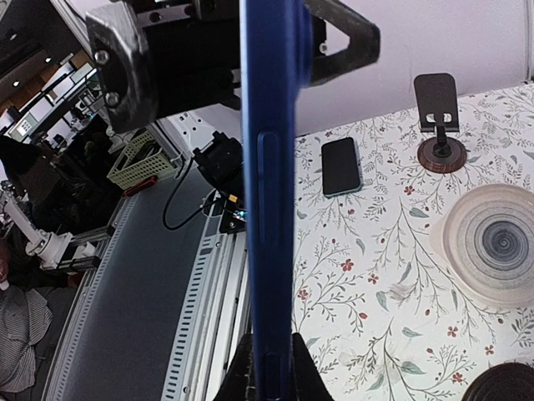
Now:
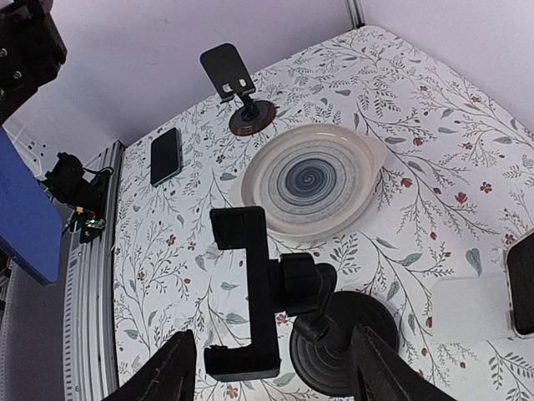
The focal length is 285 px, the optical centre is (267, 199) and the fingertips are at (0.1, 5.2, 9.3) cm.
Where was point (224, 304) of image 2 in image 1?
[403, 351]
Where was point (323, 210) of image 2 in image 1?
[514, 279]
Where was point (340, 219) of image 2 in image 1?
[529, 293]
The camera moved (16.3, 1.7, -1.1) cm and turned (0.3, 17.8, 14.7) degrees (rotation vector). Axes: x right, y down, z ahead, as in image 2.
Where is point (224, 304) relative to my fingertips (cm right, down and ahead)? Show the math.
In image 1: (403, 351)
Lens distortion: too large to triangulate
Depth ≈ 33.5 cm
Right of the camera ≈ -5.3 cm
Down from the camera ≈ 13.1 cm
From the fingertips = (right, down, depth) - fingertips = (-5.3, 13.1, 33.5) - (0.1, 5.2, 9.3) = (-5.4, 7.9, 24.2) cm
Between the fingers? no
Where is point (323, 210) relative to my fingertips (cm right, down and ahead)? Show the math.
In image 1: (514, 279)
Lens distortion: too large to triangulate
Depth ≈ 34.6 cm
Right of the camera = (x - centre x) · depth / focal length = (323 - 267) · 34.6 / 285 = 6.8 cm
Down from the camera = (y - centre y) · depth / focal length = (210 - 199) · 34.6 / 285 = 1.3 cm
From the fingertips = (right, down, depth) - fingertips = (6.8, 1.3, 34.6) - (0.1, 5.2, 9.3) = (6.7, -3.9, 25.3) cm
Between the fingers? no
